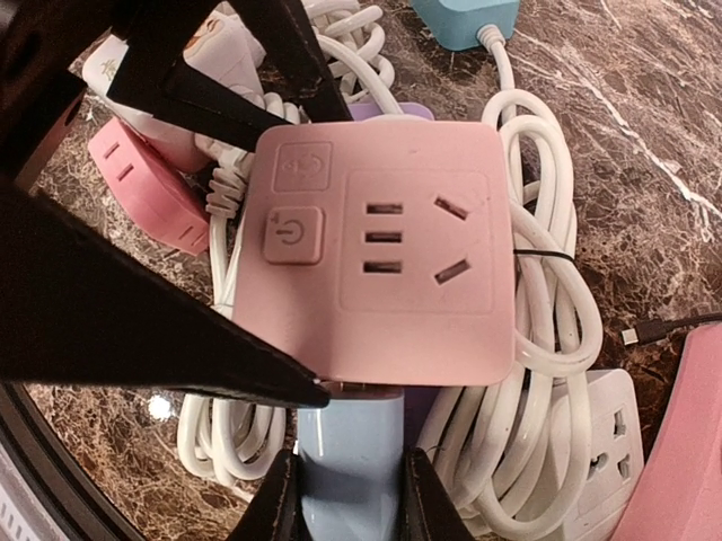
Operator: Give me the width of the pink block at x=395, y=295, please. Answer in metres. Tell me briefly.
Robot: The width of the pink block at x=395, y=295 is 0.056 m.
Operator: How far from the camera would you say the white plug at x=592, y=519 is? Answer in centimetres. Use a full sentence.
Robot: The camera is separated from the white plug at x=592, y=519 by 10.1 cm.
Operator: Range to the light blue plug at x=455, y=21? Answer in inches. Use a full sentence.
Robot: In camera coordinates, the light blue plug at x=455, y=21 has a depth of 6.6 in.
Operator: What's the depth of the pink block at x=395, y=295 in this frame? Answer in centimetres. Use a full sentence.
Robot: In camera coordinates, the pink block at x=395, y=295 has a depth of 7.5 cm.
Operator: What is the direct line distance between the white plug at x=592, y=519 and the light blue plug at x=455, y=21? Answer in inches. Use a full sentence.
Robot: The distance separating the white plug at x=592, y=519 and the light blue plug at x=455, y=21 is roughly 9.1 in.
